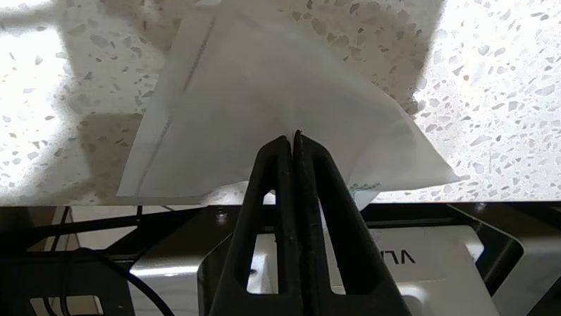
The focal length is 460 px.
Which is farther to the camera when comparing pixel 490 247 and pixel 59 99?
pixel 490 247

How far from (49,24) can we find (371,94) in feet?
0.34

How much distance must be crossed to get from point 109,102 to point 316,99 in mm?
70

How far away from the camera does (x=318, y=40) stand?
5.84 inches

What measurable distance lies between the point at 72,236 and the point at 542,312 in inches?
17.45

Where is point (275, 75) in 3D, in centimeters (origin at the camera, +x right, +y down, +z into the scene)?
(-0.2, -2.6, 14.8)

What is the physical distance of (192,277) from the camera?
13.17 inches

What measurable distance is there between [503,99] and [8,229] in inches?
13.48

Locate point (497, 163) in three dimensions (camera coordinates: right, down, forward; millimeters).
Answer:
(92, 3, 200)

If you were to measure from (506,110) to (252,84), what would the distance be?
10.1 cm

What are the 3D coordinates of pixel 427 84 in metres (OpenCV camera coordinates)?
(0.052, -0.026, 0.170)

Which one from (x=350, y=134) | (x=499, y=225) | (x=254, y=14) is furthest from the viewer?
(x=499, y=225)

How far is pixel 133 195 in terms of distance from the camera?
0.18 m

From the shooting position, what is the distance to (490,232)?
1.262 feet

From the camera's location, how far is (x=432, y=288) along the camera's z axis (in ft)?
1.10

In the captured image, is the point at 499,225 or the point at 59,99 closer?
the point at 59,99

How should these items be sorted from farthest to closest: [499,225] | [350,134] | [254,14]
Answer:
1. [499,225]
2. [350,134]
3. [254,14]

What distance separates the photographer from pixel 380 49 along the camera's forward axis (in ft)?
0.52

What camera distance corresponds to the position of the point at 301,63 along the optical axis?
14.6cm

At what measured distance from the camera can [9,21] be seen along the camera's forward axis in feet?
0.42

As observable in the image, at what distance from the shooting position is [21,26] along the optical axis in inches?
5.16

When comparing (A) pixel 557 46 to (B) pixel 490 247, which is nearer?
(A) pixel 557 46
